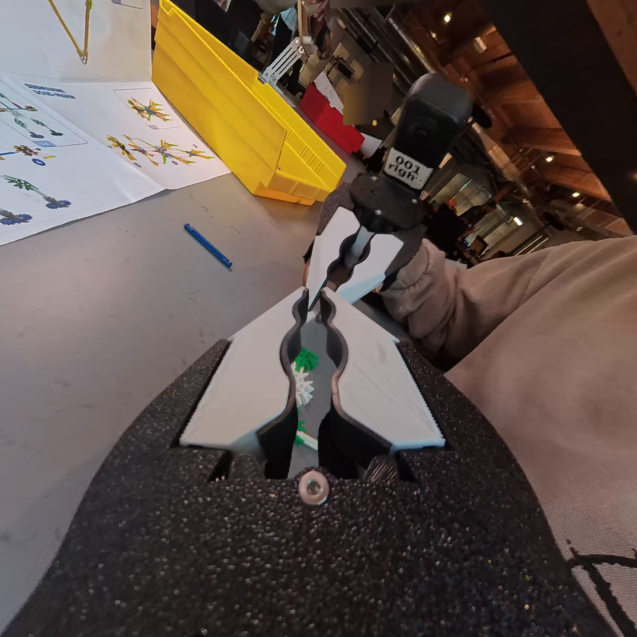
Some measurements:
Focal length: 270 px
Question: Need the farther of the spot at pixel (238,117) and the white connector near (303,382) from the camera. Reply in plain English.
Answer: Seen from the camera, of the spot at pixel (238,117) and the white connector near (303,382) the further one is the spot at pixel (238,117).

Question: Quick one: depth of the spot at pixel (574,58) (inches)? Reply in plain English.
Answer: The range from the camera to the spot at pixel (574,58) is 114.0 inches.

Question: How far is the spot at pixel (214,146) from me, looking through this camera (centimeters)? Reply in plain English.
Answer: Along the camera's viewing axis, the spot at pixel (214,146) is 40.7 centimeters out.

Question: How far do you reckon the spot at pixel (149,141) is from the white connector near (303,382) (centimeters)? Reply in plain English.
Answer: The segment joining the spot at pixel (149,141) and the white connector near (303,382) has a length of 33.2 centimeters.

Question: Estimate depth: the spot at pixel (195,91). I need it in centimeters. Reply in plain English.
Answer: The spot at pixel (195,91) is at a depth of 39.2 centimeters.

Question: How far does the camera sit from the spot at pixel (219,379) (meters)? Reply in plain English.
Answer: The spot at pixel (219,379) appears at a camera distance of 0.081 meters.

